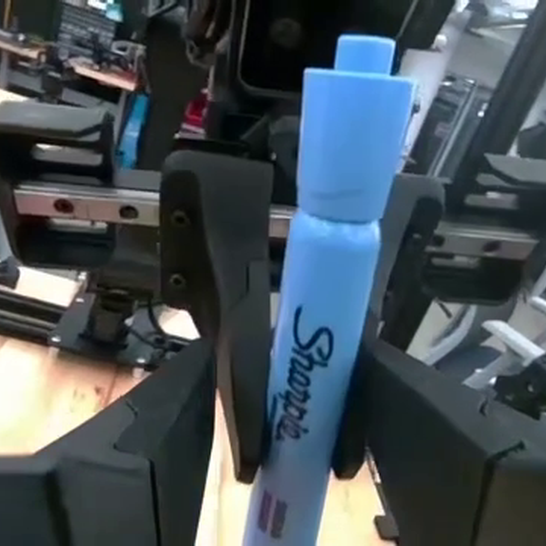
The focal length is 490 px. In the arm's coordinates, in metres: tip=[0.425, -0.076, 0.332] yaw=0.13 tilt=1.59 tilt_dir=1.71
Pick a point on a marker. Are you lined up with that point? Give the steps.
Marker: at (320, 304)
Spot straight below the gripper: (286, 371)
Gap right in the picture ≈ -0.003 m
Gap up in the picture ≈ -0.017 m (as if seen from straight overhead; perspective puts the point's pixel above the landing spot)
Picture right, in the arm's axes = (cos(yaw), sin(yaw)) = (cos(0.13), sin(0.13)) = (0.992, 0.130)
Picture up, in the arm's axes = (-sin(yaw), cos(yaw)) = (-0.130, 0.992)
Move = gap right × picture right + gap up × picture up = -0.003 × (0.992, 0.130) + (-0.017) × (-0.130, 0.992) = (-0.001, -0.017) m
Target = tip + move = (0.425, -0.076) + (-0.001, -0.017) = (0.424, -0.093) m
Length of the move = √((-0.001)² + (-0.017)²) = 0.017 m
Lined up (within 0.02 m)? 0.017 < 0.02, so yes
